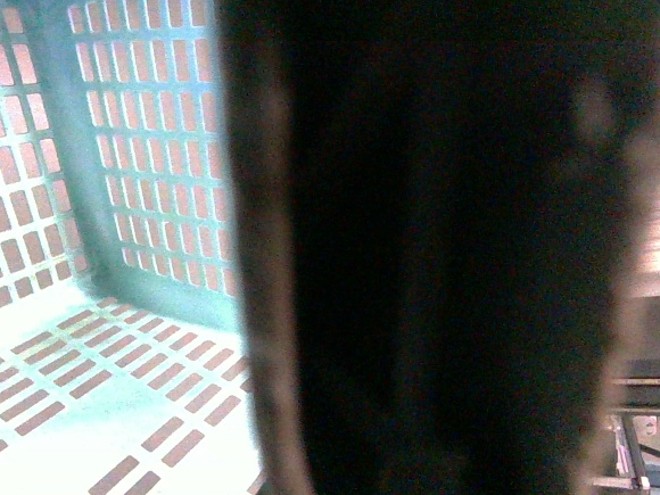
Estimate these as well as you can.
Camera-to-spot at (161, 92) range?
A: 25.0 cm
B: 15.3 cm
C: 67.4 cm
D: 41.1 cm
A
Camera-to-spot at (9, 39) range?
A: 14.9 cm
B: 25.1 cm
B
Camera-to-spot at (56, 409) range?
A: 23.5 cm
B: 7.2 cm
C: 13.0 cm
A
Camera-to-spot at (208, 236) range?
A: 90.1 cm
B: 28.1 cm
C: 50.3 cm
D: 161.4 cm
B
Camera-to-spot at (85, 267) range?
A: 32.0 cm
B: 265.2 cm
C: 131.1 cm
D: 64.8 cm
A
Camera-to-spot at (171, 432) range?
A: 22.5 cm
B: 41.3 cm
A
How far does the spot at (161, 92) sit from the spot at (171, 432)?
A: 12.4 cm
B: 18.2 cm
B
